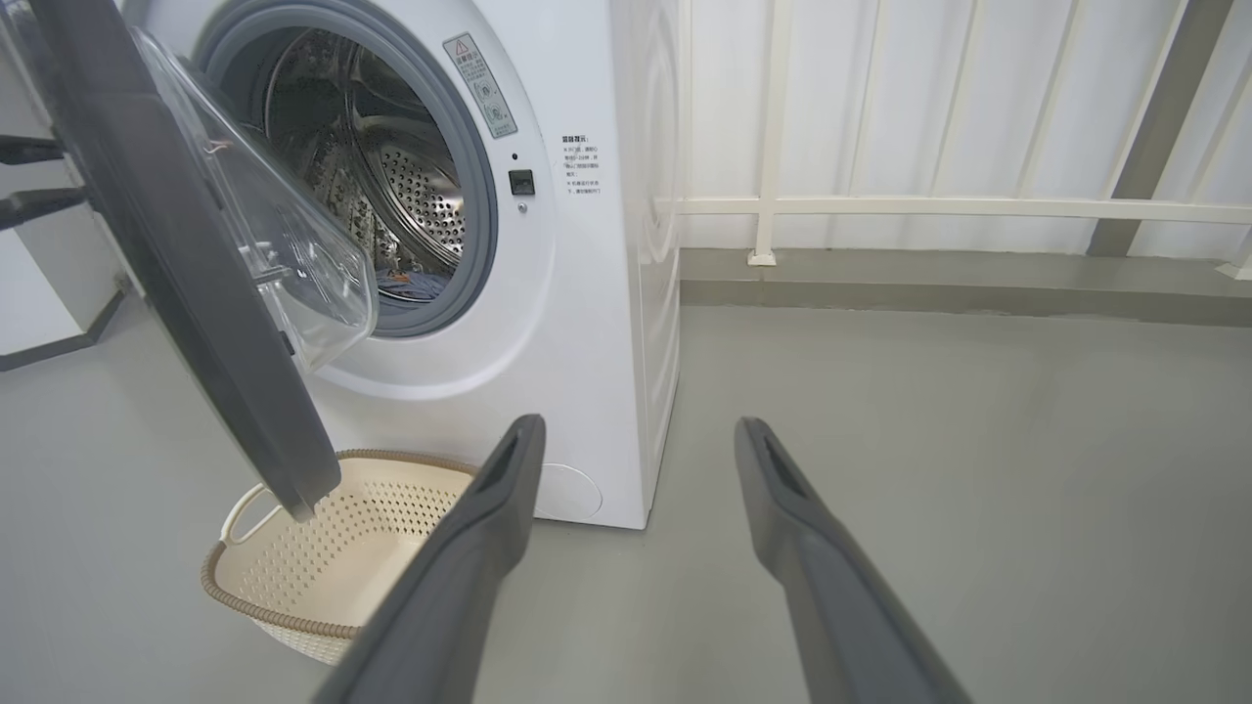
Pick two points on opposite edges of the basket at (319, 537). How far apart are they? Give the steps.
Actual span ≈ 21.8 cm
Edge pixels: (257, 623), (383, 451)
Apparent span = √((383 - 257)² + (623 - 451)²) = 213 px
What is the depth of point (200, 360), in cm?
20.4
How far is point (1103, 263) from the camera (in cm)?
105.6
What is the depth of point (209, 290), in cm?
19.7
